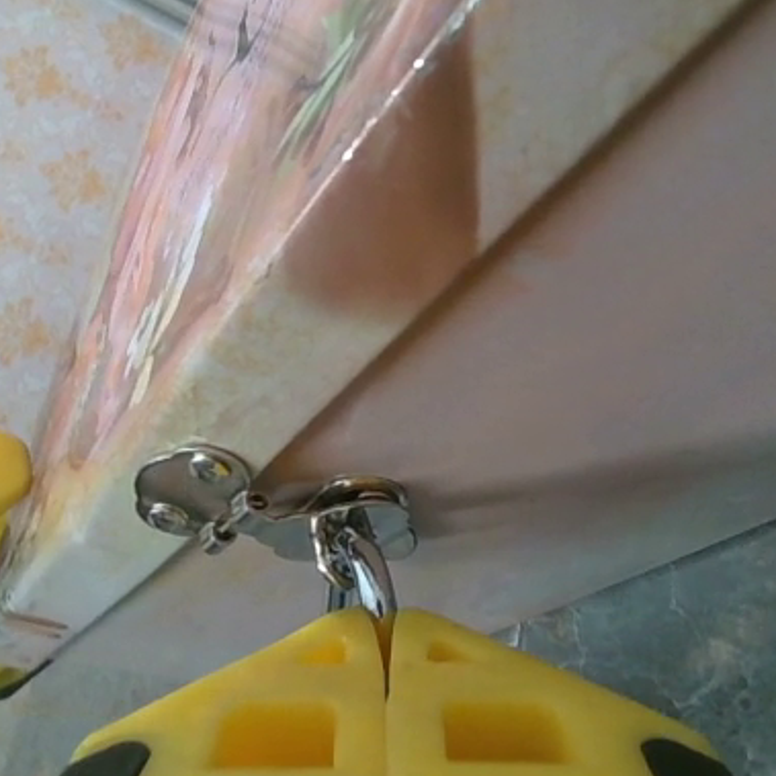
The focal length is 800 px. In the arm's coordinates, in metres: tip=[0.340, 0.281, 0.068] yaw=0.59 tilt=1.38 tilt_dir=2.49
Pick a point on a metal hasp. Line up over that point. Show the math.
Metal hasp: at (193, 490)
Going straight down, the gripper lands at: (700, 723)
Offset right in the image ≈ -0.005 m
Offset up in the image ≈ 0.016 m
Image right, in the arm's axes = (cos(yaw), sin(yaw)) = (cos(0.59), sin(0.59)) = (0.831, 0.556)
Image up, in the arm's axes = (-sin(yaw), cos(yaw)) = (-0.556, 0.831)
Move = offset right × image right + offset up × image up = -0.005 × (0.831, 0.556) + 0.016 × (-0.556, 0.831) = (-0.013, 0.011) m
Target = tip + move = (0.340, 0.281) + (-0.013, 0.011) = (0.327, 0.292) m
Distance to move = √((-0.013)² + 0.011²) = 0.017 m
Lined up already (within 0.02 m)? 0.017 < 0.02, so yes
